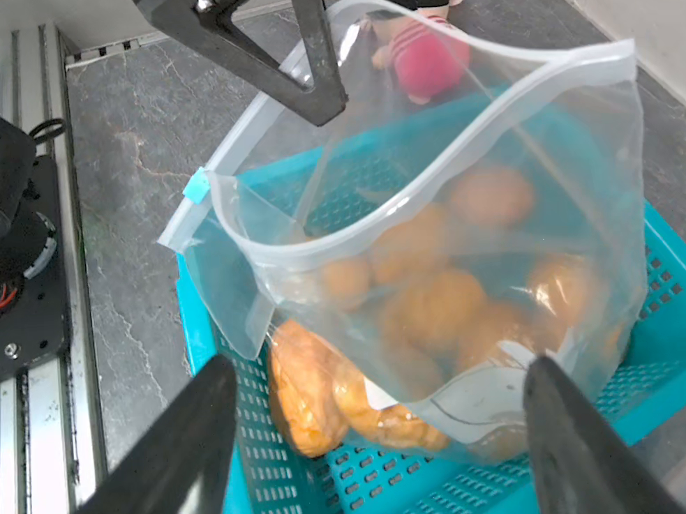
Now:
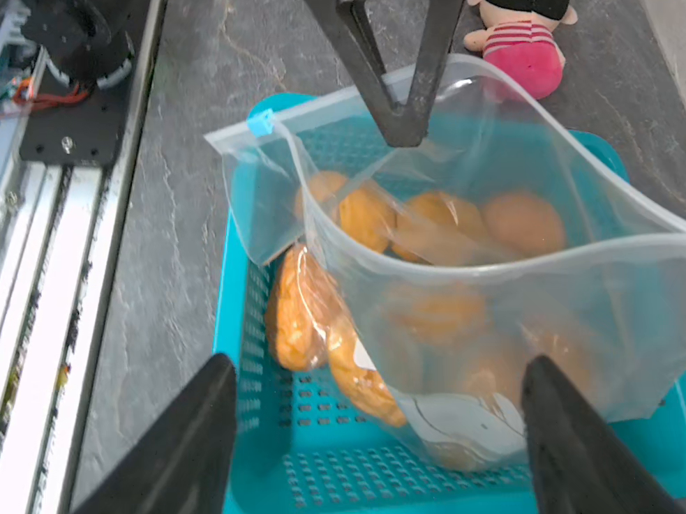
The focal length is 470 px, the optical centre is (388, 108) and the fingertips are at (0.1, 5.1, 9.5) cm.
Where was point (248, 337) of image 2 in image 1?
[260, 444]
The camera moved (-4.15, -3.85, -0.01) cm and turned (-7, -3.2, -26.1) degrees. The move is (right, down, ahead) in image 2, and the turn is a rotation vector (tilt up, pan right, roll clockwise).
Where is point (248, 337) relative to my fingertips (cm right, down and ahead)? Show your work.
In image 1: (260, 444)
Lens distortion: small, but non-square pixels can throw off triangulation
Depth ≈ 30.4 cm
Right of the camera ≈ -9.0 cm
Down from the camera ≈ 13.9 cm
From the fingertips = (right, down, depth) - fingertips = (-9.0, 13.9, 30.4) - (0.1, 5.1, 9.5) = (-9.1, 8.8, 20.9) cm
Between the fingers? no
